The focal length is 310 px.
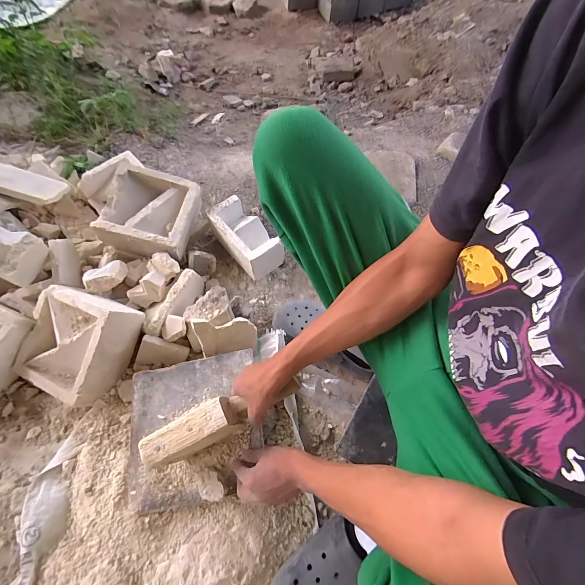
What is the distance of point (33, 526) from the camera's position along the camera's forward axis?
1.755ft

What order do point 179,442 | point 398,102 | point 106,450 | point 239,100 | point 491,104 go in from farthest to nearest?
point 239,100 → point 398,102 → point 106,450 → point 179,442 → point 491,104

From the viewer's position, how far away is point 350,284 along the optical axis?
0.43 metres

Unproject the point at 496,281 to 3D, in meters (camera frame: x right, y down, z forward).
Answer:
(0.185, -0.010, 0.282)

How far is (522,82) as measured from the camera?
22.3 cm

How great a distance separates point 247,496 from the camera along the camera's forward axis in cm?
47.0

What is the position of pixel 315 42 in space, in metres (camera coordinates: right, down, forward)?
(0.146, -1.578, 1.971)

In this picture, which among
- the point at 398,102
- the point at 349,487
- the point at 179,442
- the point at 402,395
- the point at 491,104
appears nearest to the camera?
the point at 491,104

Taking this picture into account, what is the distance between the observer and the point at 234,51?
6.124 ft

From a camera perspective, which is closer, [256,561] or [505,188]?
[505,188]

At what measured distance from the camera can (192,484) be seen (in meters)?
0.54

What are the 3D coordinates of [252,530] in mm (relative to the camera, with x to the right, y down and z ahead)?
(-67, 402, 527)

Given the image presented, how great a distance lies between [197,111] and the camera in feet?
5.14

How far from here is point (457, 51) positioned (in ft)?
4.18

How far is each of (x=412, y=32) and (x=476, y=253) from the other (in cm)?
166.2

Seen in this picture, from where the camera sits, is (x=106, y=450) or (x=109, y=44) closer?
(x=106, y=450)

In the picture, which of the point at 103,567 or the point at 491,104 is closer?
the point at 491,104

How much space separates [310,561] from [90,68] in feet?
6.43

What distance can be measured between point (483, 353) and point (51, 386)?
748 mm

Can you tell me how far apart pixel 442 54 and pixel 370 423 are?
4.995 feet

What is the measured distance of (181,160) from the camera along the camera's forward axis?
1024mm

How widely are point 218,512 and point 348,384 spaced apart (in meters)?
0.34

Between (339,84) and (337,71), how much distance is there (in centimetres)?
7.7
